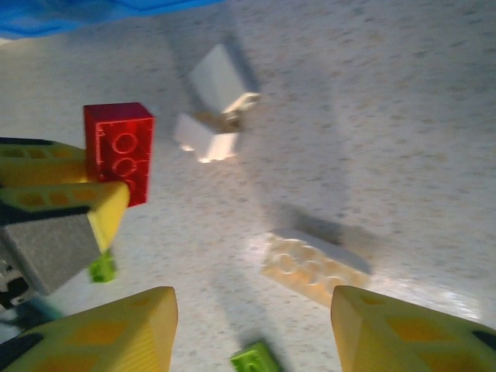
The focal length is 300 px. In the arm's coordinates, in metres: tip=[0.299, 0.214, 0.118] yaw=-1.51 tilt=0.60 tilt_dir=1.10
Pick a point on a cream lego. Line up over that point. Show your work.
Cream lego: at (314, 266)
Going straight down, the gripper lands at: (343, 218)
Gap right in the image ≈ -0.012 m
Gap up in the image ≈ -0.025 m
Image right, in the arm's axes = (cos(yaw), sin(yaw)) = (cos(-1.51), sin(-1.51)) = (0.061, -0.998)
Image up, in the arm's axes = (-sin(yaw), cos(yaw)) = (0.998, 0.061)
Move = gap right × image right + gap up × image up = -0.012 × (0.061, -0.998) + (-0.025) × (0.998, 0.061) = (-0.026, 0.010) m
Target = tip + move = (0.299, 0.214) + (-0.026, 0.010) = (0.273, 0.224) m
Distance to move = √((-0.026)² + 0.010²) = 0.028 m
Lined up before moving (within 0.02 m)? 0.028 ≥ 0.02, so no
